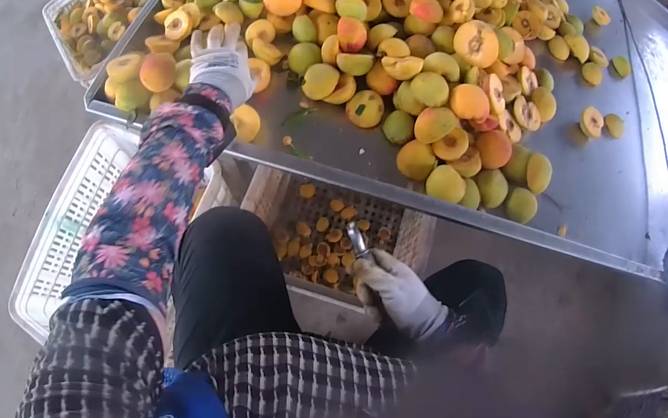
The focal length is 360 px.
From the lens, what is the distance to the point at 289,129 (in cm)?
58.2

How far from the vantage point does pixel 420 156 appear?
535 mm

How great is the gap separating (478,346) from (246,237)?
1.078 ft

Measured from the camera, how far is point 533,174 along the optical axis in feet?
1.73

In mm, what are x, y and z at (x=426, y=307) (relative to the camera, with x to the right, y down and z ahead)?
(111, 115, 401)

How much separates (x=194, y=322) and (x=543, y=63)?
0.85 meters

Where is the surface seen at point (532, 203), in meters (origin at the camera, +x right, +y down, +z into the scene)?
(0.334, 0.001, 0.535)

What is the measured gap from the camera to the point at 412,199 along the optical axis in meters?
0.48

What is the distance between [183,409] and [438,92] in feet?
1.64

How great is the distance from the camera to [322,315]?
85.5 centimetres

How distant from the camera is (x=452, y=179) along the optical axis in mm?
509

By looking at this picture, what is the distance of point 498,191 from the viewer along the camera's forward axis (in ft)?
1.78

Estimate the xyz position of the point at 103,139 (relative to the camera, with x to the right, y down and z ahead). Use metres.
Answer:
(-0.541, -0.156, 0.711)

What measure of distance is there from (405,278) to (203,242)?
26.7 cm

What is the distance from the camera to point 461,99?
1.631 ft

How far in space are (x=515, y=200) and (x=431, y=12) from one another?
13.65 inches

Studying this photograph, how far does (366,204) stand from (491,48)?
52.4cm

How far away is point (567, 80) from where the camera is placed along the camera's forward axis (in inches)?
25.78
